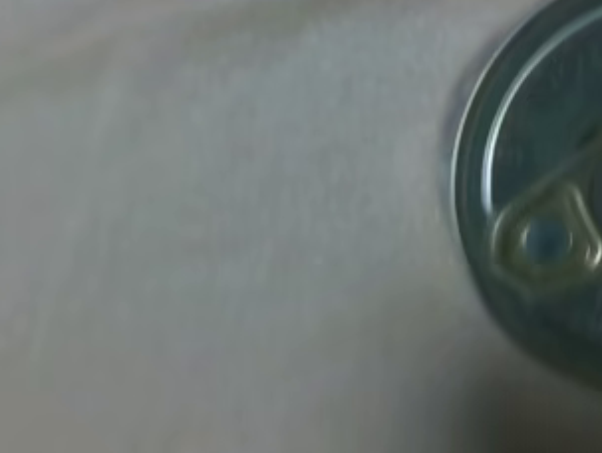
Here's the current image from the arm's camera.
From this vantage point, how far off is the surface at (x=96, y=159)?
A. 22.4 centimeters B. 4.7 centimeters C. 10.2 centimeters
A
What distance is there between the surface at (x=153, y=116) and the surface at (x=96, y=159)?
1.3 centimeters
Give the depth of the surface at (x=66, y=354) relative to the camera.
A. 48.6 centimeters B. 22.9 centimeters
B
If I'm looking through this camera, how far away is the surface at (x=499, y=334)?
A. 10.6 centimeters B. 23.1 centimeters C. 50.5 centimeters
B
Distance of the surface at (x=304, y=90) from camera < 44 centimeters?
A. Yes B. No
A
